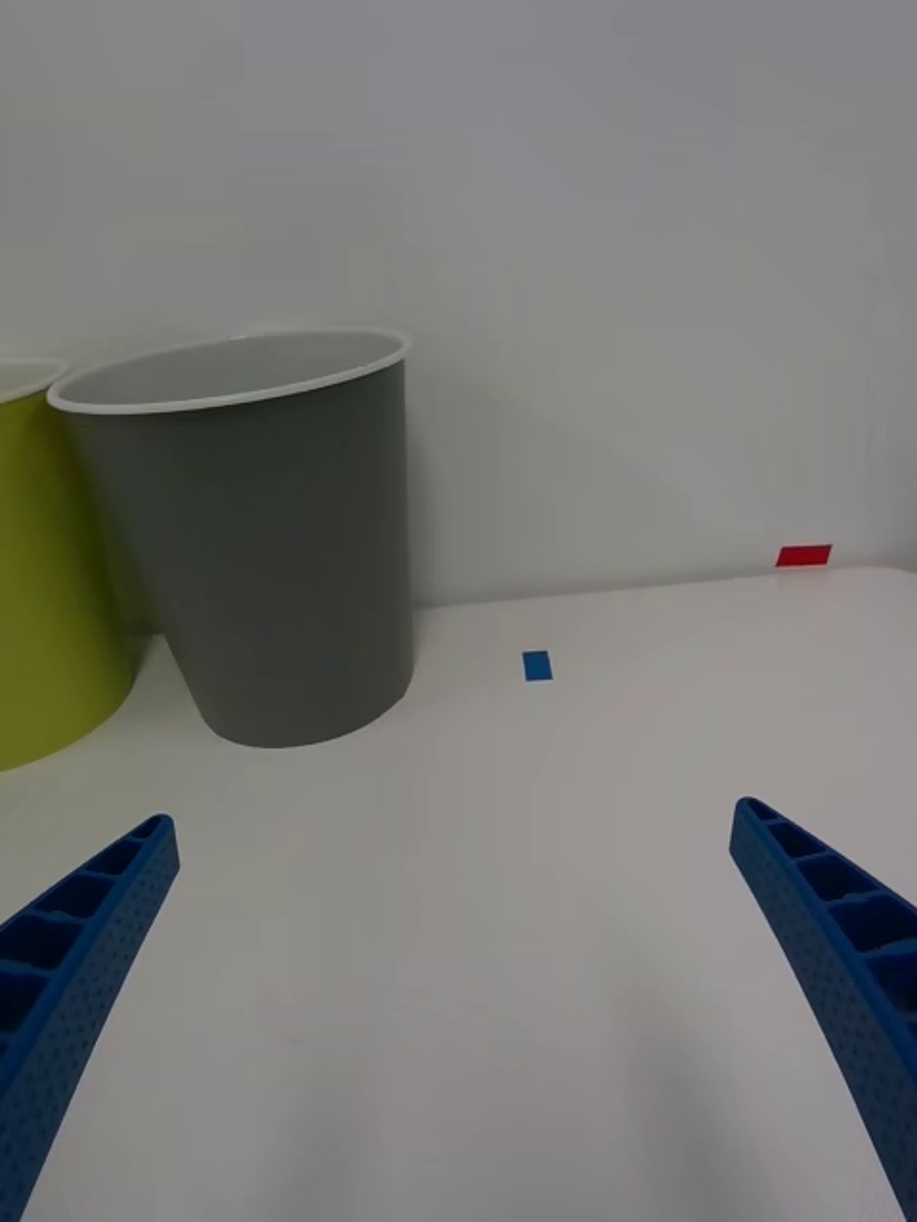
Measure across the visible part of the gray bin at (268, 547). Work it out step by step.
Physical size: about 28.3 cm
Opposite edges: (223, 340), (268, 747)
Apparent size = sqrt((268 - 223)^2 + (747 - 340)^2) = 409 px
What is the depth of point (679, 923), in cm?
34.9
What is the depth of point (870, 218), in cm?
50.6
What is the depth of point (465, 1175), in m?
0.267
